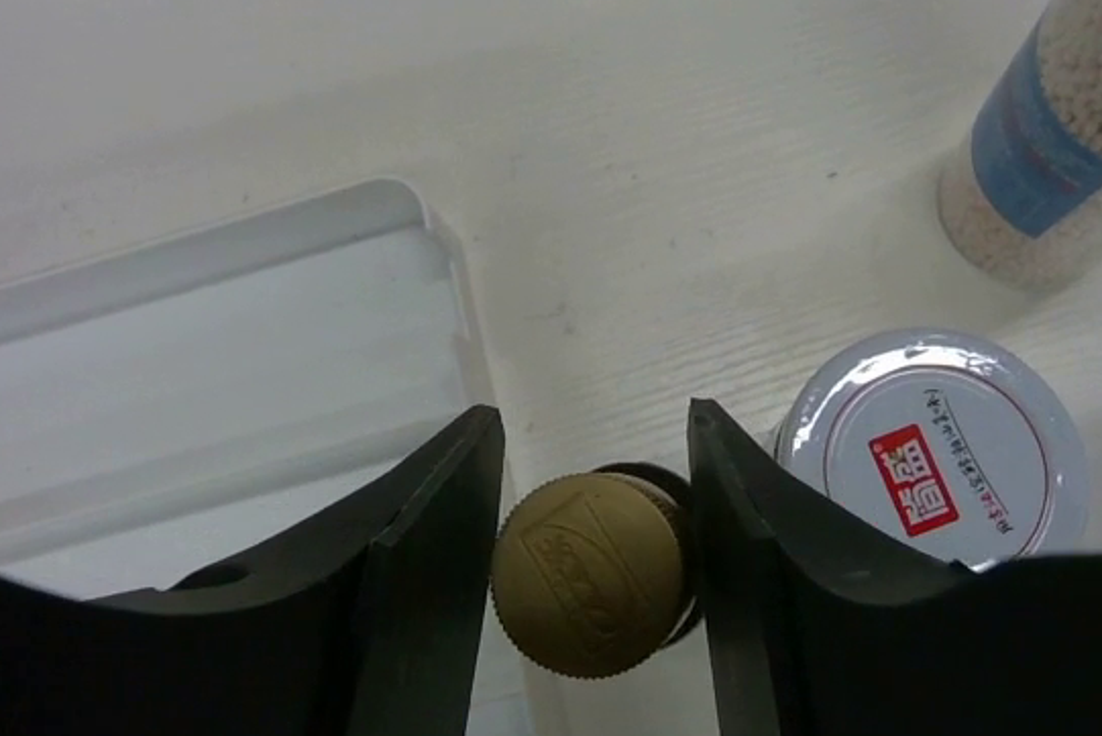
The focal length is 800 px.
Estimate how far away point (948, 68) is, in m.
0.29
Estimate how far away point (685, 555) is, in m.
0.11
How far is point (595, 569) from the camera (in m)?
0.11
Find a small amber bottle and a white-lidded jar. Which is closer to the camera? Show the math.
Small amber bottle: pixel (587, 580), depth: about 10.6 cm
White-lidded jar: pixel (933, 443), depth: about 16.3 cm
Depths: 10.6 < 16.3
Closer: small amber bottle
